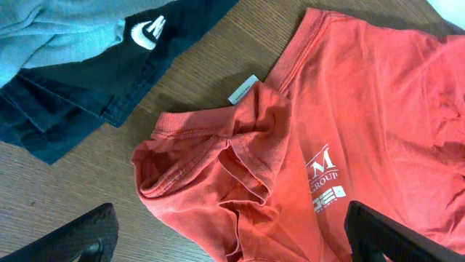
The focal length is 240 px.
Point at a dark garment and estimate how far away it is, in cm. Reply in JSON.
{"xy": [54, 111], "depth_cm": 15.5}
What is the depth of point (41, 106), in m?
0.15
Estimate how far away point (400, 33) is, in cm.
24.5
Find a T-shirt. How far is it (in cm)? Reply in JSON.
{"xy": [367, 80], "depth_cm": 24.5}
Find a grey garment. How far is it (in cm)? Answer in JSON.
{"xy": [57, 32], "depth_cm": 11.4}
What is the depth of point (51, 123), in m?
0.16
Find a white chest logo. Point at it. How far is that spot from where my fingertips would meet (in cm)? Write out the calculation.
Where the fingertips would meet: at (230, 214), depth ≈ 9.5 cm
White chest logo: at (142, 41), depth ≈ 14.7 cm
Ahead = object depth - fingertip depth = 14.7 - 9.5 = 5.2 cm
Right of the fingertips ≈ -5.5 cm
Down from the fingertips ≈ -9.0 cm
Distance = sqrt(ahead^2 + right^2 + down^2) = sqrt(5.2^2 + (-5.5)^2 + (-9.0)^2) = 11.8 cm
